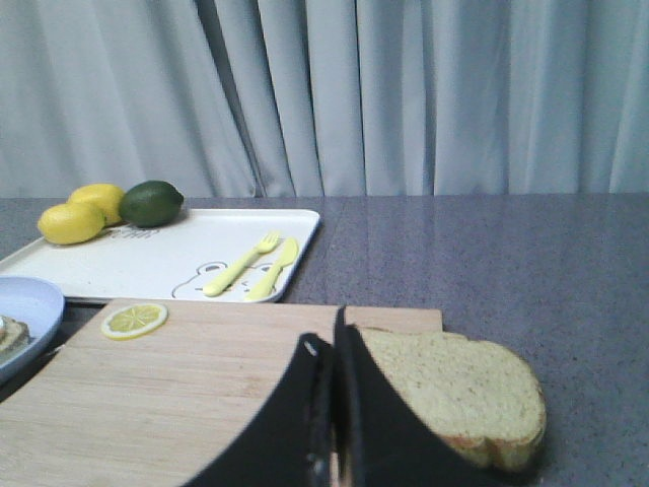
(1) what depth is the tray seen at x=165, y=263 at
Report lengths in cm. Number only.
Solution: 62
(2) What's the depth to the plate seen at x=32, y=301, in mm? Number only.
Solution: 529
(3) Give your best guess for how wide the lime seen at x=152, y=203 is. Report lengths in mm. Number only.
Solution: 85
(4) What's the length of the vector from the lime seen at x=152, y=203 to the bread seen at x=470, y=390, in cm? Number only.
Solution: 52
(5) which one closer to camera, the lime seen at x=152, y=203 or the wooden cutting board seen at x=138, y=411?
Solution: wooden cutting board
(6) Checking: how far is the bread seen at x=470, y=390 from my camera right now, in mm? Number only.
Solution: 331
